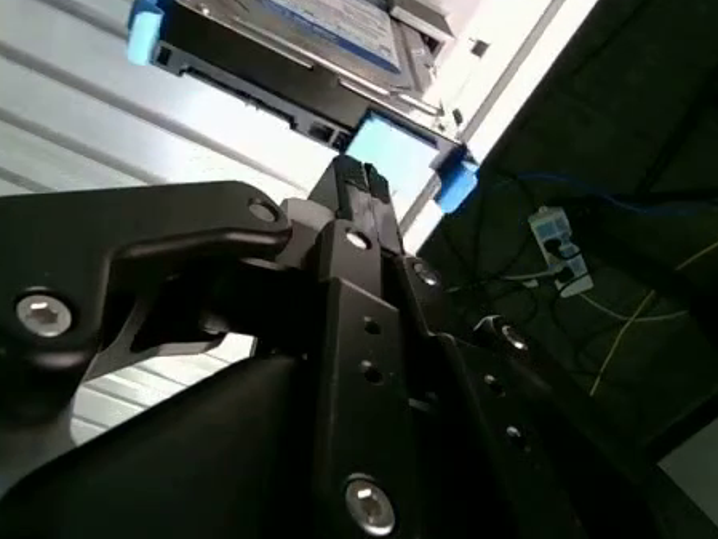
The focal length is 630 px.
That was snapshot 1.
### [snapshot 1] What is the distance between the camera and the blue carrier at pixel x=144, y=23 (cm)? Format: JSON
{"value_cm": 17.1}

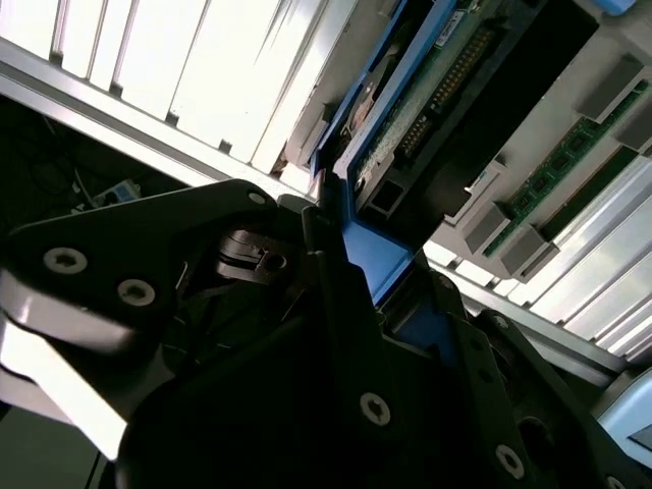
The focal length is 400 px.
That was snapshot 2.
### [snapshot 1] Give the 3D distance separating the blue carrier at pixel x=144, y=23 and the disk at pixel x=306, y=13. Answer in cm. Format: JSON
{"value_cm": 7.3}

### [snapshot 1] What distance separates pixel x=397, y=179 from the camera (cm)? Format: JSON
{"value_cm": 21.0}

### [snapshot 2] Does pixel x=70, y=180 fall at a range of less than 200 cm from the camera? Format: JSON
{"value": true}

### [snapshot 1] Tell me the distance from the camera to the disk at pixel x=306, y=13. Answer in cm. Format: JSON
{"value_cm": 22.6}

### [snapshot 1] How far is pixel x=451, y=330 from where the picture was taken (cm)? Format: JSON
{"value_cm": 11.8}

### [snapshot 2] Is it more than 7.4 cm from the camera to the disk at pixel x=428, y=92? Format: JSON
{"value": true}

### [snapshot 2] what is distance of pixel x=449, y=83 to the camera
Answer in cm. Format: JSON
{"value_cm": 11.0}

